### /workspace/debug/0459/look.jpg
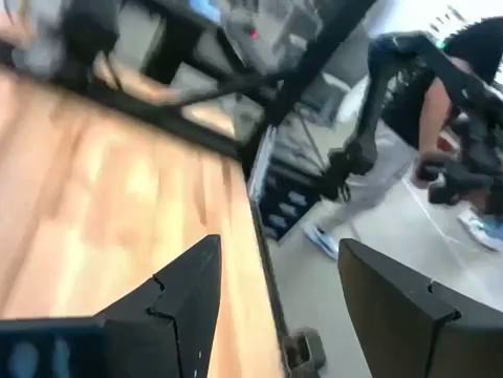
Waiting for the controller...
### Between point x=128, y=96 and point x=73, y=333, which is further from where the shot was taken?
point x=128, y=96

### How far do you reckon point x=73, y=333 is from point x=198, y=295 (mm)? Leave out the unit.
39

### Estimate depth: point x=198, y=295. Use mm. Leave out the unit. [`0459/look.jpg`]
72

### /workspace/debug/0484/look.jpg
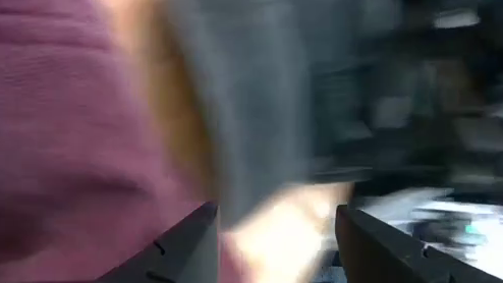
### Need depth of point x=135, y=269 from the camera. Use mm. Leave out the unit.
61

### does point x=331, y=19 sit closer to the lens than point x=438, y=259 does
nope

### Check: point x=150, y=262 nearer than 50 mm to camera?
nope

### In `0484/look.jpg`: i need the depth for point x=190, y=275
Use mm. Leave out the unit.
67

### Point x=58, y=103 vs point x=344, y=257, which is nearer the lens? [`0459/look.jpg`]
point x=344, y=257

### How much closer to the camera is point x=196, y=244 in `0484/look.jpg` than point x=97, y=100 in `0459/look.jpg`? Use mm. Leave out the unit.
564

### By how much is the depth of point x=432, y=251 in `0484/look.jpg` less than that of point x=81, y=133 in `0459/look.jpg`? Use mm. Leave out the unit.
504

